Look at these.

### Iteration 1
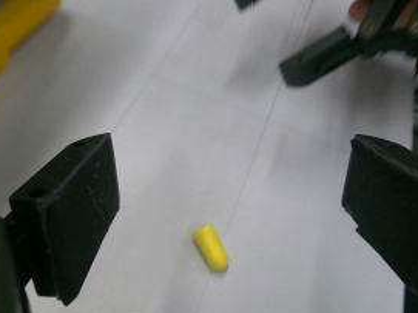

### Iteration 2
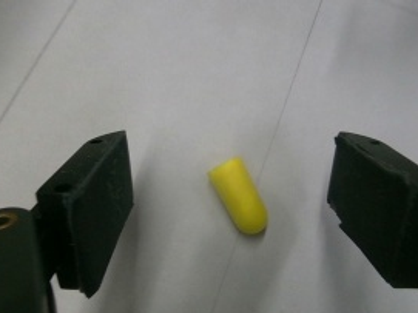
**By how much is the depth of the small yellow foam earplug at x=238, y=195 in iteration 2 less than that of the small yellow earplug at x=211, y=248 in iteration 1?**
74 mm

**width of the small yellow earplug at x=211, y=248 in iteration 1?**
13 mm

